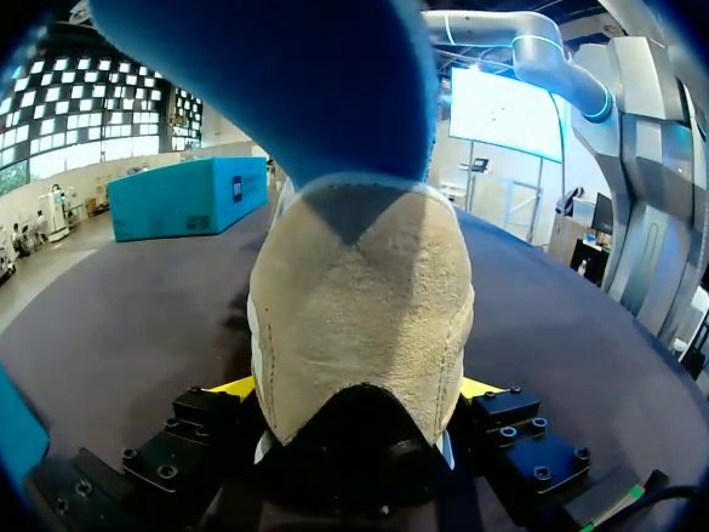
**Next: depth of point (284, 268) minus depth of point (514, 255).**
-32.6 cm

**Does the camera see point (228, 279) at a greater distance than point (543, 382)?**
yes

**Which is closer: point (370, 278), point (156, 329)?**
point (370, 278)

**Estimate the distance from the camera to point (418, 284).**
6.7 cm

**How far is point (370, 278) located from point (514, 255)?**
43.2 cm

